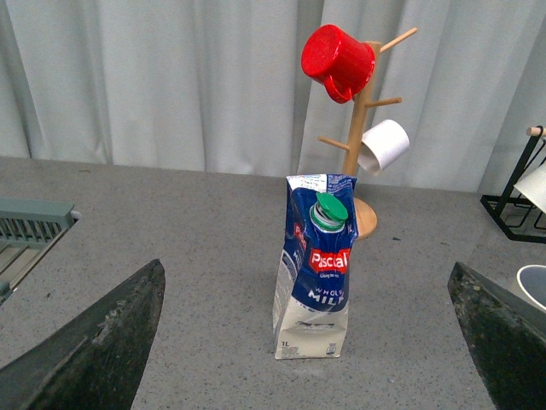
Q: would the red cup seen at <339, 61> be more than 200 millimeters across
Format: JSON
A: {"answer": false}
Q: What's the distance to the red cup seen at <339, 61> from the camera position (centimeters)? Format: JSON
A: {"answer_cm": 40.7}
